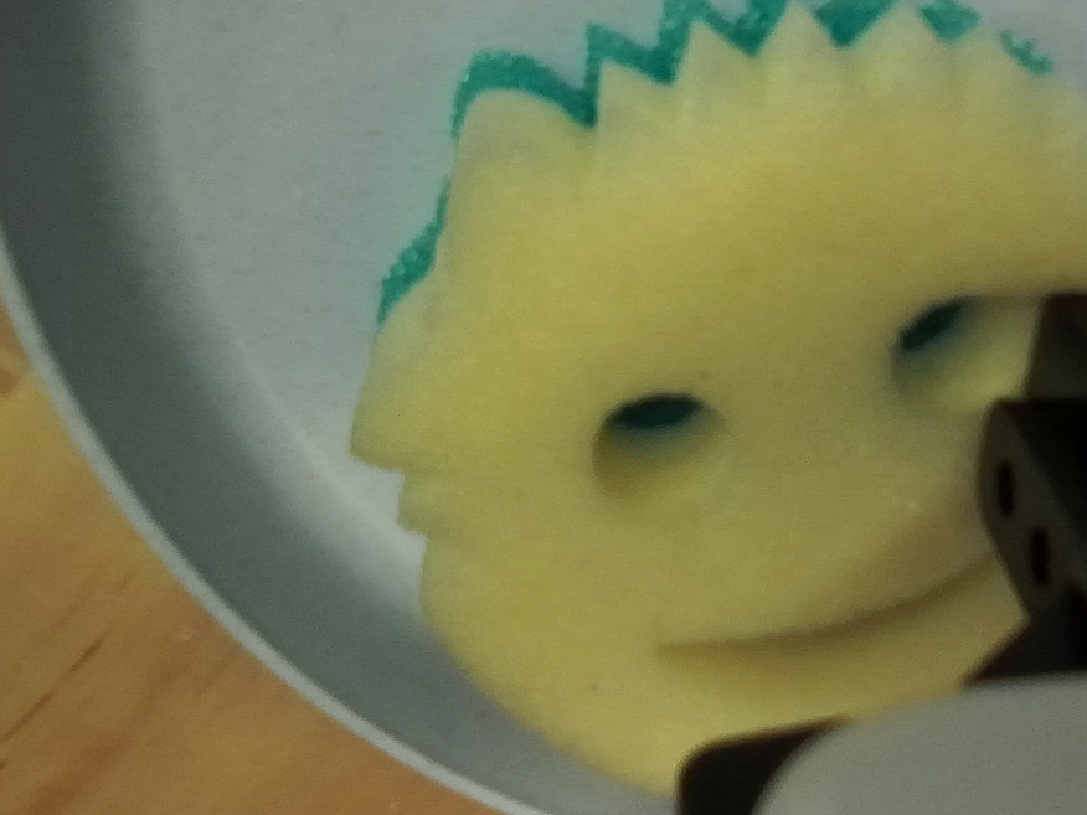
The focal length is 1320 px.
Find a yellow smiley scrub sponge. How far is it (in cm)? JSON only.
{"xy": [735, 264], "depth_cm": 14.1}
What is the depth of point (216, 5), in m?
0.158
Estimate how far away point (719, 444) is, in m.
0.158
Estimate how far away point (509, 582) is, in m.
0.164
